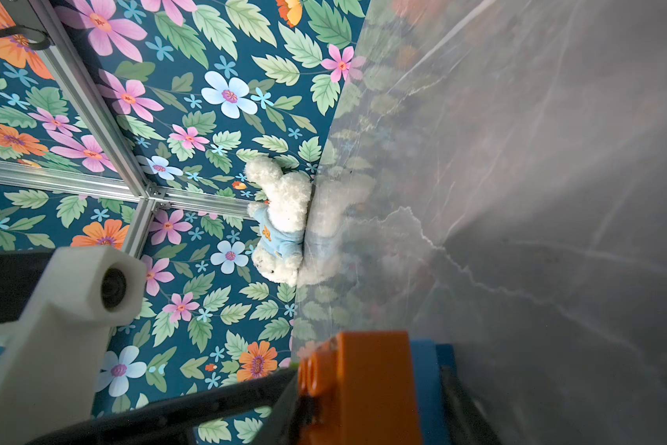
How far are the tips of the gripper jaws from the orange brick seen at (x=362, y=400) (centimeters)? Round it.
3 centimeters.

